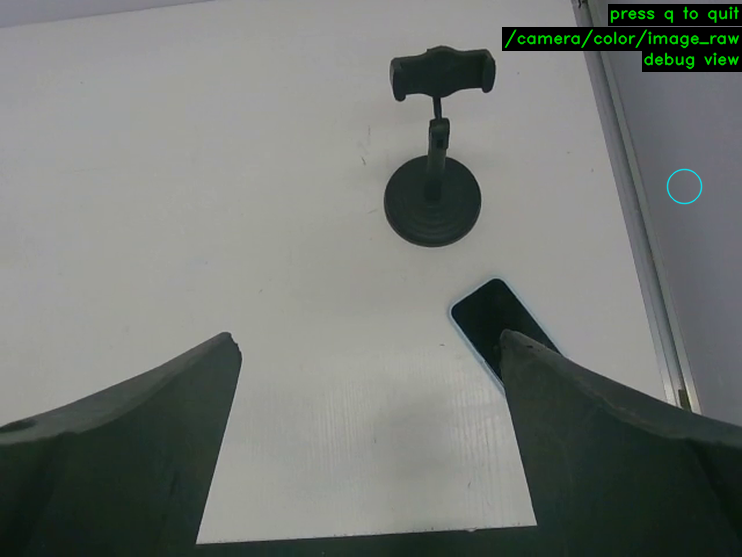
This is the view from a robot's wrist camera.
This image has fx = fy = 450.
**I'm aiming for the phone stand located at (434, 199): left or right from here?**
right

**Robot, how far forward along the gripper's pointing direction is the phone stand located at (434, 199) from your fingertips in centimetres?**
31.7

